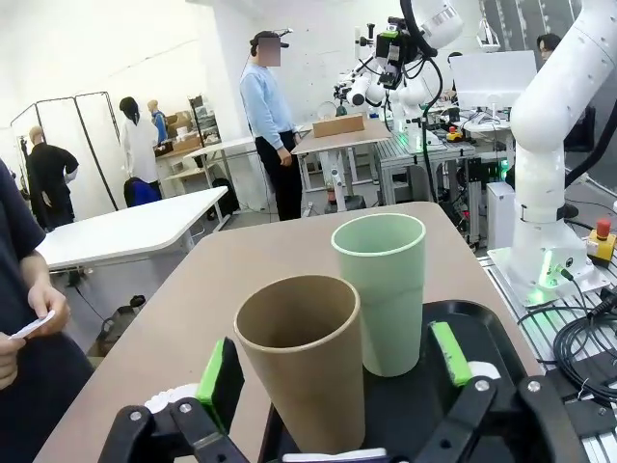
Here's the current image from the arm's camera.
Next: the tan cup near [304, 370] or the mint cup near [383, 290], which is closer to the camera? Tell me briefly.
Answer: The tan cup.
what is the distance from camera to the spot at [101, 204] minus the distance to the spot at [549, 147]
Tell me briefly.
Answer: Roughly 4.0 meters.
How far apart are the spot at [549, 147] and the mint cup near [383, 290] in real space, point to point? Tell me briefly.
Answer: Just about 0.5 meters.
Estimate the distance from the camera to the spot at [553, 32]. Tell me briefly.
Answer: Close to 2.8 meters.
Which is nearer to the camera, would you say: the spot at [597, 242] or the spot at [314, 20]? Tell me briefly.
Answer: That would be the spot at [597, 242].
